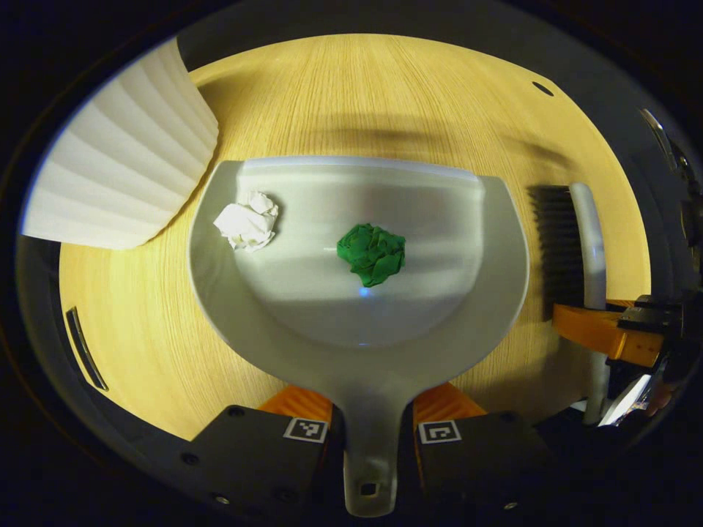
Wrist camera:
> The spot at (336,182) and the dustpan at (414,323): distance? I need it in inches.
4.5 inches
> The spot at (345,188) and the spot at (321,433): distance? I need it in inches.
5.8 inches
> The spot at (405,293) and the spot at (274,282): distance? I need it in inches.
3.2 inches
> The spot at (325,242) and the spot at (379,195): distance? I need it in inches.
1.9 inches
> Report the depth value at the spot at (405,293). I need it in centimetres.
14.2 centimetres
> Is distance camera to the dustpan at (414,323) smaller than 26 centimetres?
Yep
